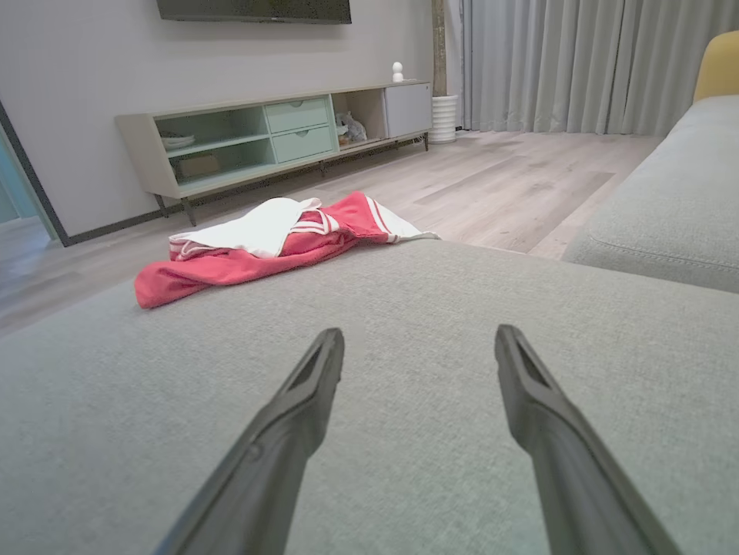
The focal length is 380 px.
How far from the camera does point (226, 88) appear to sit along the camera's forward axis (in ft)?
7.29

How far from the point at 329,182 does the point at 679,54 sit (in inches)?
104.08

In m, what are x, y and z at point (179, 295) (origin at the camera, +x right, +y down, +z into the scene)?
(-0.184, 0.019, 0.391)

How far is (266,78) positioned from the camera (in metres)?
2.37

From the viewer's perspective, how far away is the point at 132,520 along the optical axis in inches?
7.42

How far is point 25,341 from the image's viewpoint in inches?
14.87

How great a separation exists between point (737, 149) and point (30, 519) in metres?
1.14

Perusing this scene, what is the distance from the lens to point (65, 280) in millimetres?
1533

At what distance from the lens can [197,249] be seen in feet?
1.42

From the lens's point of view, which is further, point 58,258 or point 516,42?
point 516,42

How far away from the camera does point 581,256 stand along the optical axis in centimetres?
51.6

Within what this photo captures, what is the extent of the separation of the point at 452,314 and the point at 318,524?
169mm

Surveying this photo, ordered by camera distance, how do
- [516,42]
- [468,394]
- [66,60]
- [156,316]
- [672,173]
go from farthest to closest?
1. [516,42]
2. [66,60]
3. [672,173]
4. [156,316]
5. [468,394]

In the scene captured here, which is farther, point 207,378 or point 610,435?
point 207,378

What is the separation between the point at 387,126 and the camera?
8.760 ft

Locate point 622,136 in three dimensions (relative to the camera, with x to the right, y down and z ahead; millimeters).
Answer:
(1972, -1108, 2820)

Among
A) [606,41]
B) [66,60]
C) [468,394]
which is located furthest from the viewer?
[606,41]

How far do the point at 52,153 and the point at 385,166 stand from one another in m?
1.76

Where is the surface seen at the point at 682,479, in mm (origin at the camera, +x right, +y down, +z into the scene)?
(136, 88, 141)

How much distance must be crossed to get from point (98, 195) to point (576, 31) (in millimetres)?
3421

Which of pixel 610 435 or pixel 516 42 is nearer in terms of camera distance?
pixel 610 435

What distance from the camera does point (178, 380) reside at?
0.903 feet

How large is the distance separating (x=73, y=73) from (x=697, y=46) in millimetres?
3666
